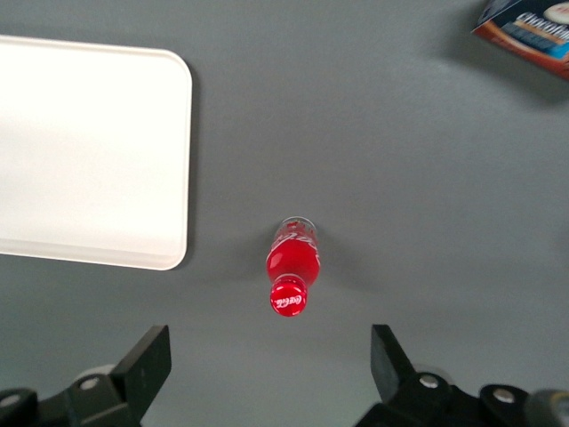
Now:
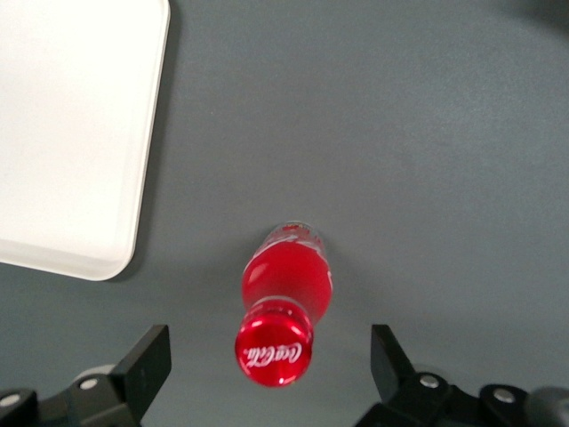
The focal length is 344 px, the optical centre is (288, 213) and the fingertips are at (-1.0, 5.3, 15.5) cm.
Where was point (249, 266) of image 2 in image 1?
[269, 256]
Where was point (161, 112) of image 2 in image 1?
[194, 150]
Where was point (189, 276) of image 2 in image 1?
[226, 260]
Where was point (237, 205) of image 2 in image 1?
[255, 209]
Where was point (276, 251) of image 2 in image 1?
[285, 245]
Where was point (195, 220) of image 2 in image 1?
[226, 222]
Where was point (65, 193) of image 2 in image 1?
[134, 212]
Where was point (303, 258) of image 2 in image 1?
[302, 249]
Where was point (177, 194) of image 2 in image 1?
[211, 205]
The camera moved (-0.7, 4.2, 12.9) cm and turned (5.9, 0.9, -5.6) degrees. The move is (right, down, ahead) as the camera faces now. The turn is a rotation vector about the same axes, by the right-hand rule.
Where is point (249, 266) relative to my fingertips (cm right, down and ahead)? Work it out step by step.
Same point in image 1: (269, 256)
Lens distortion: small
Without the rotation = (269, 256) rotated by (-5.9, -0.9, 5.6) degrees = (257, 290)
Parallax in y = 290 - 266 = 24 px
Pixels from centre = 290 - 213 = 77 px
Depth = (focal length * move down - pixels from centre * move ahead) / parallax = (344 * 4.2 - 77 * 12.9) / 24 = (1444.8 - 993.3) / 24 = 451.5 / 24 = 18.8 cm
Right of the camera = (x - centre x) * depth / focal length = (249 - 288) * 18.8 / 344 = -2.1 cm
Down from the camera = (y - centre y) * depth / focal length = (266 - 213) * 18.8 / 344 = 2.9 cm
Offset = (right, down, depth) - fingertips = (-2.1, 2.9, 18.8) - (-1.0, 5.3, 15.5) = (-1.1, -2.4, 3.3) cm
If I closed now, would that point be between the fingertips? no
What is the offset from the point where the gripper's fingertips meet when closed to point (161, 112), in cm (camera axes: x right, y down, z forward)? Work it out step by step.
Same point in image 1: (194, 150)
Lens distortion: small
Without the rotation = (194, 150) rotated by (-5.9, -0.9, 5.6) degrees = (194, 177)
Parallax in y = 177 - 112 = 65 px
Pixels from centre = 177 - 213 = -36 px
Depth = (focal length * move down - pixels from centre * move ahead) / parallax = (344 * 4.2 - (-36) * 12.9) / 65 = (1444.8 - (-464.4)) / 65 = 1909.2 / 65 = 29.4 cm
Right of the camera: about -11.0 cm
Down from the camera: about -8.8 cm
Offset = (right, down, depth) - fingertips = (-11.0, -8.8, 29.4) - (-1.0, 5.3, 15.5) = (-10.0, -14.1, 13.9) cm
If I closed now, would that point be between the fingertips? no
